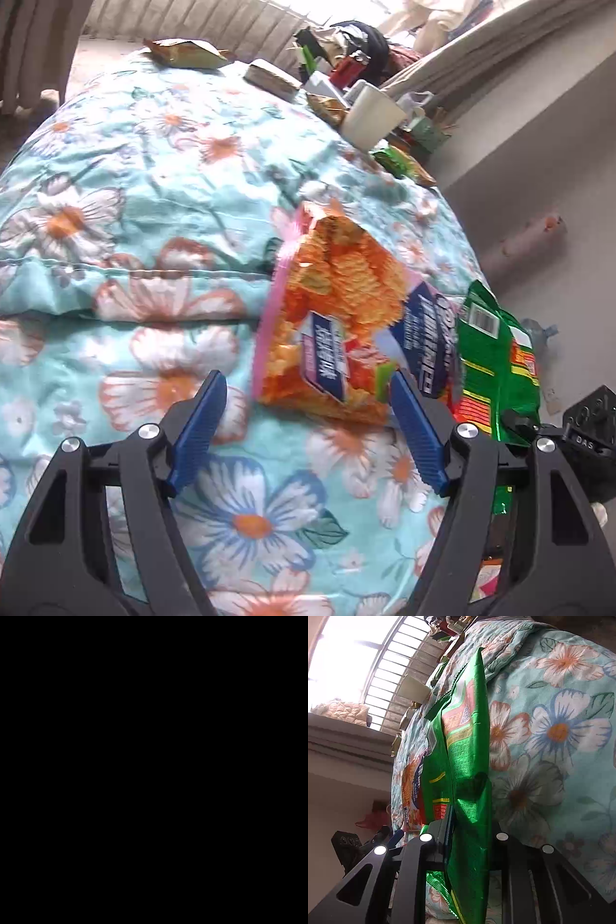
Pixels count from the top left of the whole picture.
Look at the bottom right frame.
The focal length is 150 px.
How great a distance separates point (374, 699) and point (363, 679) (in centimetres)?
42.9

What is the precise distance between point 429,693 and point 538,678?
1.102 ft

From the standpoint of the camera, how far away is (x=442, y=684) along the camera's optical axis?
29.0 centimetres

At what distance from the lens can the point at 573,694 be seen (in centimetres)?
8.1

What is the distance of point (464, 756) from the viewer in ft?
0.305

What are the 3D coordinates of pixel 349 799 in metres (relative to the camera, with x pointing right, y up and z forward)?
(-1.113, -0.287, 1.177)

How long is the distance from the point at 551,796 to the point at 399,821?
0.383 m

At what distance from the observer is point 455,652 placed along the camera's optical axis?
0.929 feet

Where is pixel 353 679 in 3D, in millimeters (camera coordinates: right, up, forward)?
(-1717, 1453, 1614)

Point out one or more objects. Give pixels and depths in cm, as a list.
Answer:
- green snack bag (464, 747): 9.4 cm

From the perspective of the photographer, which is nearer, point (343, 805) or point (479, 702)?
point (479, 702)

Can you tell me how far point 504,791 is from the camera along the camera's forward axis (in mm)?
126

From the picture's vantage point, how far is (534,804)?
9.7 cm

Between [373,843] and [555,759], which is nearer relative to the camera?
[555,759]

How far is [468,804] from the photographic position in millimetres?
89

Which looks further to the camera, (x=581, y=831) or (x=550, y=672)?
(x=550, y=672)

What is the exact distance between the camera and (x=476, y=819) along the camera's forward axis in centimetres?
8.2

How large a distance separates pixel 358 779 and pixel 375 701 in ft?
4.665
